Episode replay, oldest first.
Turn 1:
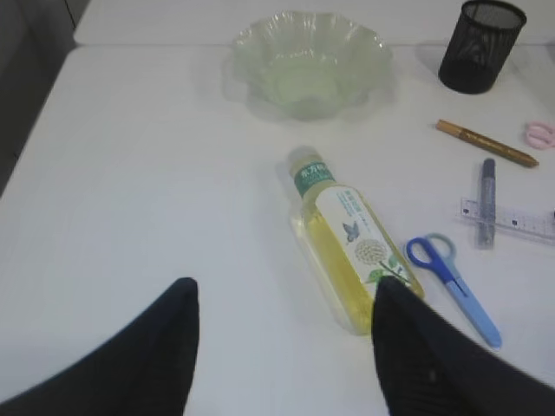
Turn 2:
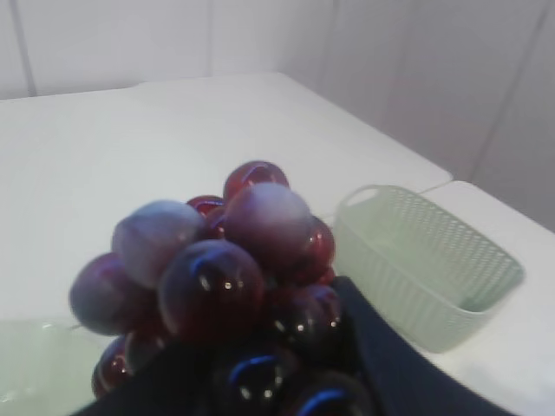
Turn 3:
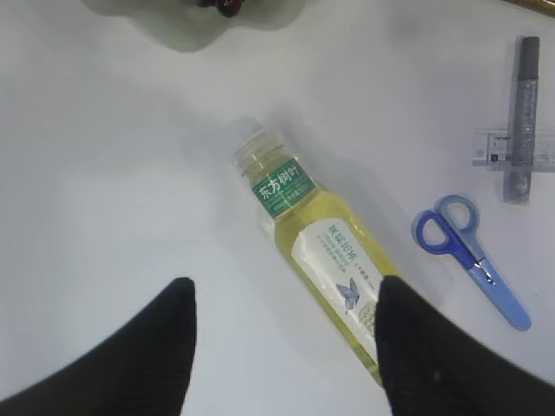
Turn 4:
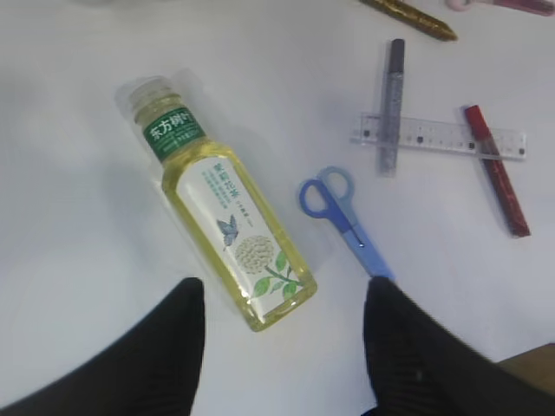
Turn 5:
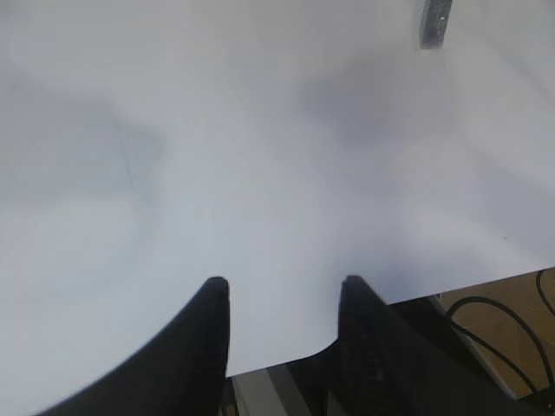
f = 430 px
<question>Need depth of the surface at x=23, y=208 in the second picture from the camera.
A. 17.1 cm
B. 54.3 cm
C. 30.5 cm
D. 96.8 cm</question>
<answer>B</answer>
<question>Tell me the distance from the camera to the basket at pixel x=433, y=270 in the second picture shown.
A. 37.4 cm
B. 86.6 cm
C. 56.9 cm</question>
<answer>C</answer>
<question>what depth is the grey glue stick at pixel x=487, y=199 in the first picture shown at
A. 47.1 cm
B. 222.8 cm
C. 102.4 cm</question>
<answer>A</answer>
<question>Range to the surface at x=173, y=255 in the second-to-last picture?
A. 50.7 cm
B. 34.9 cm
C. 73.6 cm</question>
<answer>B</answer>
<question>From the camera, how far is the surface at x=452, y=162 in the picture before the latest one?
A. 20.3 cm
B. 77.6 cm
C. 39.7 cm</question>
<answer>C</answer>
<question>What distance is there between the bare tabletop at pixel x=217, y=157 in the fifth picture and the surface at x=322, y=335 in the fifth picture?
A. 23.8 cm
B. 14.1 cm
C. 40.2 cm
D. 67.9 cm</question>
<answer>B</answer>
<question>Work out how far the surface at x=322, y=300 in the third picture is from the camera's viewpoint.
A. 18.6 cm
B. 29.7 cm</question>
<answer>B</answer>
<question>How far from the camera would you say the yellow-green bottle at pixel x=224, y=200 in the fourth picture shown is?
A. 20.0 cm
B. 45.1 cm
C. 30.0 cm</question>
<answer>C</answer>
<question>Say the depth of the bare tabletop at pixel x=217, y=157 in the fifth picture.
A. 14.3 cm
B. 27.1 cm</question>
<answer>B</answer>
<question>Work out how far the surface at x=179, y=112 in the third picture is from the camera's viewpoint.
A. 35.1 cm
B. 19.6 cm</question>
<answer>A</answer>
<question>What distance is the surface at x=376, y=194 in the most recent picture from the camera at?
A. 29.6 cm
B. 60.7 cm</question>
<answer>A</answer>
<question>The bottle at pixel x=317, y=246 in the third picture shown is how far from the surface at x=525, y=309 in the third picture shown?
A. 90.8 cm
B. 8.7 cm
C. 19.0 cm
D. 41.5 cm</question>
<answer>C</answer>
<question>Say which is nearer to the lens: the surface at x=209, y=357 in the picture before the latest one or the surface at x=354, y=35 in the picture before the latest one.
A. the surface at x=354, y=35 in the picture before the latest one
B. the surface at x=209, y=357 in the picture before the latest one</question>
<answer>B</answer>
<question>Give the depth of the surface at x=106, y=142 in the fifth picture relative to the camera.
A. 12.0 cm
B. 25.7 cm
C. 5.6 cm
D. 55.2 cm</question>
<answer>B</answer>
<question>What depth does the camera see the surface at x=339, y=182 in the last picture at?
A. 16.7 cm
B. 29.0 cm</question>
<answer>B</answer>
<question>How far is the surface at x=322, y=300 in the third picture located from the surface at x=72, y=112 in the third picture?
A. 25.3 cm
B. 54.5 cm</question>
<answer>A</answer>
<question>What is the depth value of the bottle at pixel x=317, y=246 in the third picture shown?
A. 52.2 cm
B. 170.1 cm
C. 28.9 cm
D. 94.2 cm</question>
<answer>C</answer>
